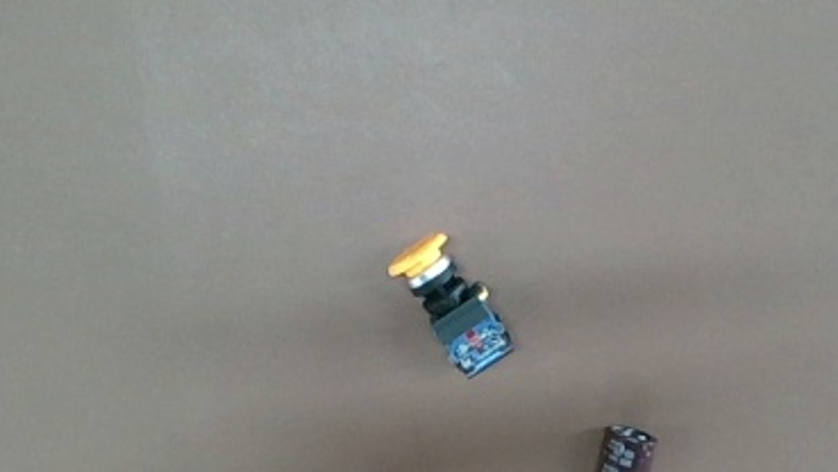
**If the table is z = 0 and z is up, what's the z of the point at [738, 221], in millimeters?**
0

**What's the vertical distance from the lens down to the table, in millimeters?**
519

